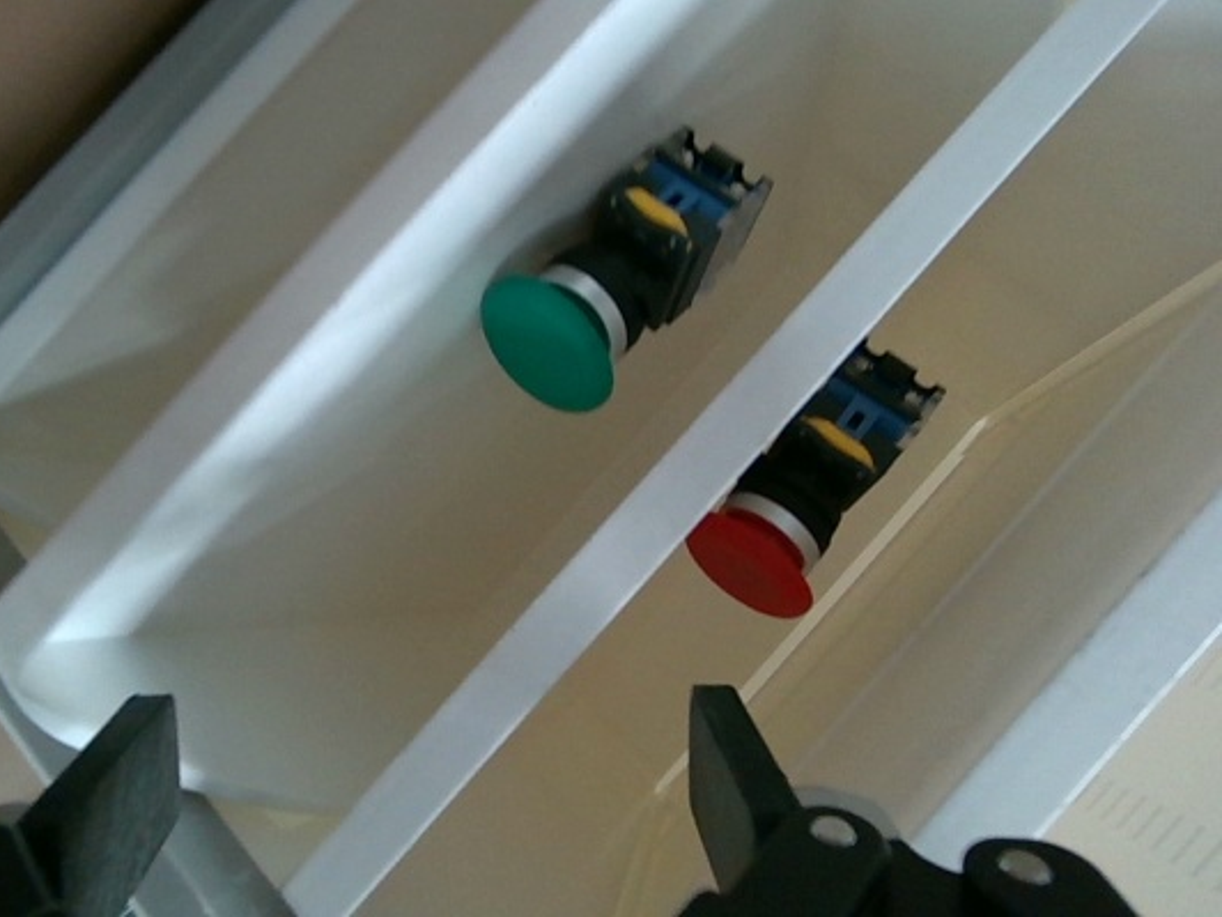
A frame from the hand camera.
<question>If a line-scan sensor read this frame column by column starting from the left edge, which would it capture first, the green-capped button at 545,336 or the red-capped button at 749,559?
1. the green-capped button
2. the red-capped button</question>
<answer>1</answer>
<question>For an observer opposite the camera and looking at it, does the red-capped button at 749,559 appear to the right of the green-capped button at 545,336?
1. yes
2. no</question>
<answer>2</answer>
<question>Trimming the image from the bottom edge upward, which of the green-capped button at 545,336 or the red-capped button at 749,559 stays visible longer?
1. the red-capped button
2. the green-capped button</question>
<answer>2</answer>
